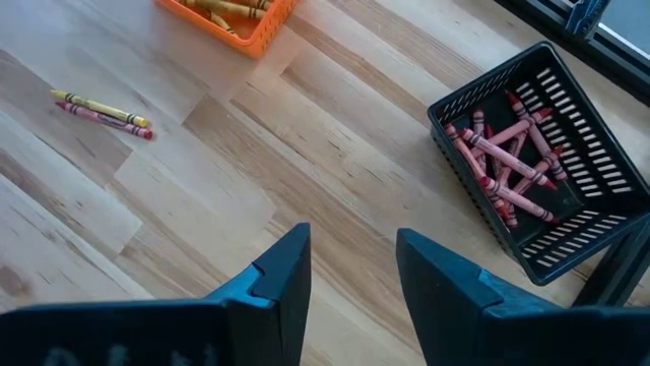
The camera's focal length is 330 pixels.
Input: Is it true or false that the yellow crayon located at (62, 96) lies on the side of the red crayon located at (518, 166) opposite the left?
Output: false
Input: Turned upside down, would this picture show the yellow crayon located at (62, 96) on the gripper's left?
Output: no
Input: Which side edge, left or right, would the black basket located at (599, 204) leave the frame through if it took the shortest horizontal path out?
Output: right
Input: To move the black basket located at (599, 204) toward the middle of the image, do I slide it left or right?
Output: left
